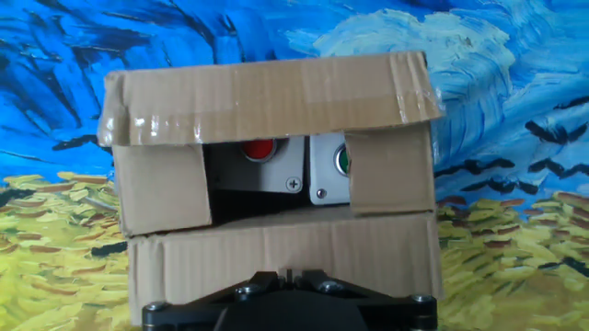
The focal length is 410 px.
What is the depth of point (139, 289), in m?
0.260
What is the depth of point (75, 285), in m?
0.403
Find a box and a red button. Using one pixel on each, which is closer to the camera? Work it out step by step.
Box: at (180, 109), depth ≈ 26.7 cm
Red button: at (259, 150), depth ≈ 32.1 cm
Depths: 26.7 < 32.1
Closer: box
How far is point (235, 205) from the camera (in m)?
0.336
